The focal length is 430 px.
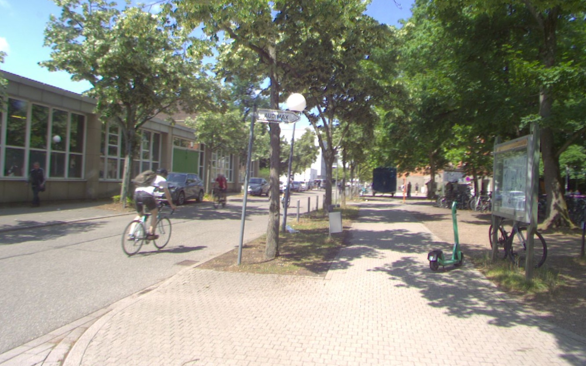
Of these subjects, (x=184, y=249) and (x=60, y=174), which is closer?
(x=184, y=249)

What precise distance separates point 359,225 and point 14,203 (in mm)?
13378

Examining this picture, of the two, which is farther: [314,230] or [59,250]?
[314,230]

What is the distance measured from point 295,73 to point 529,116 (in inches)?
345

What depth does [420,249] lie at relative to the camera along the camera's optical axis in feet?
32.8

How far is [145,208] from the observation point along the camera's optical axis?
27.6 feet

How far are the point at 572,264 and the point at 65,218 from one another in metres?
14.1

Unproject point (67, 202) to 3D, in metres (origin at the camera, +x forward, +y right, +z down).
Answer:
(19.85, -10.38, 0.85)

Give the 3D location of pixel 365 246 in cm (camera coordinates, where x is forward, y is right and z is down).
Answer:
(1023, 171, 144)

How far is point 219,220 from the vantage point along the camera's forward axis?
16032 millimetres

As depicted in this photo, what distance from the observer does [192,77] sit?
1727cm

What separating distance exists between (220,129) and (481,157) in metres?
25.6

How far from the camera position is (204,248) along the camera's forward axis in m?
9.96

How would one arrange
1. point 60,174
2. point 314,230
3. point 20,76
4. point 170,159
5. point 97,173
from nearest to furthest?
point 314,230 < point 20,76 < point 60,174 < point 97,173 < point 170,159

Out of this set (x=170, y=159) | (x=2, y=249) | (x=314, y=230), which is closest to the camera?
(x=2, y=249)

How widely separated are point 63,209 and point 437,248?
14.0 meters

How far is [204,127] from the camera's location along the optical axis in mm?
26960

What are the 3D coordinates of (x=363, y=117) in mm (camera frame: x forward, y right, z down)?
(18449, 3003, -2715)

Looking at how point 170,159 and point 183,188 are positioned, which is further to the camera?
point 170,159

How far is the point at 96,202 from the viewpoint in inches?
820

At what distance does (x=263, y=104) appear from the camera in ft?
230

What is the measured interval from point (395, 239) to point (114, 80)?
37.1 ft

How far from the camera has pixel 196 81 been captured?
1899cm
